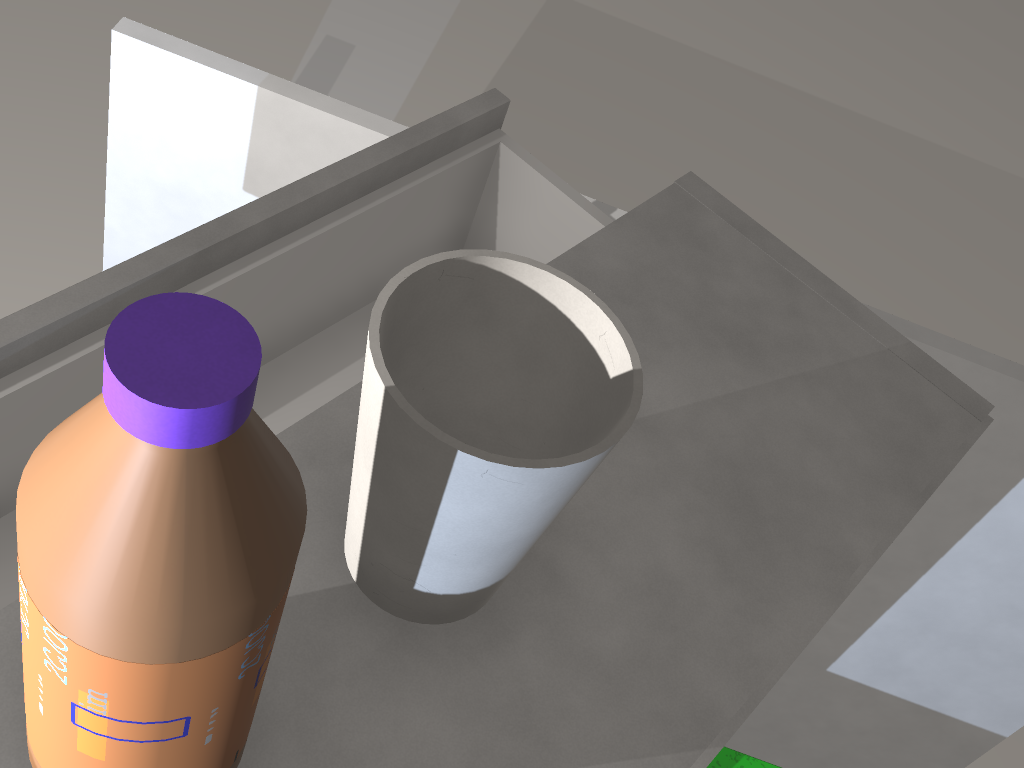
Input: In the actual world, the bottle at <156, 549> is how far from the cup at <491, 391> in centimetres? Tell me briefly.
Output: It comes to 18.1 cm.
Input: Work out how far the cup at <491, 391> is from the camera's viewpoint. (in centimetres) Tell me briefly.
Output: I'd estimate 41.6 cm.
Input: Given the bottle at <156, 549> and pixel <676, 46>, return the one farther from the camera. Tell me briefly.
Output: Pixel <676, 46> is farther.
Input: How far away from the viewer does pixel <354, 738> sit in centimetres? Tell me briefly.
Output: 38.6 cm or so.
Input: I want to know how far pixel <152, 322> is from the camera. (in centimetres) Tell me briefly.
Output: It's about 24.1 cm away.
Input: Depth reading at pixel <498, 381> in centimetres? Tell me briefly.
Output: About 41.3 cm from the camera.
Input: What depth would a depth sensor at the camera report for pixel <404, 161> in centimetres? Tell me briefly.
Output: Somewhere near 60.9 cm.
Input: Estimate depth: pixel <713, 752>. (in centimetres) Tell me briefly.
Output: Roughly 41.8 cm from the viewpoint.
